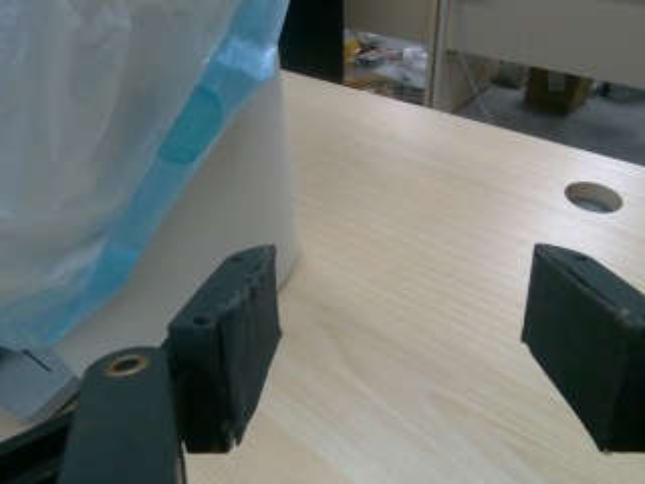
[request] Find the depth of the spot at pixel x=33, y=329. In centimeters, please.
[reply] 20.3 cm.
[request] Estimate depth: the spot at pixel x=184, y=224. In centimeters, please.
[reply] 22.0 cm.
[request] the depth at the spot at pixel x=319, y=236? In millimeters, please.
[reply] 364 mm.
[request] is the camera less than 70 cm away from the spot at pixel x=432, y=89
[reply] No.
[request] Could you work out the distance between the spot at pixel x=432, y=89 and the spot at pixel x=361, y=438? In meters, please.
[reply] 1.696 m.
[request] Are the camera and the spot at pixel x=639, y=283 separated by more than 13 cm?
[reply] Yes.
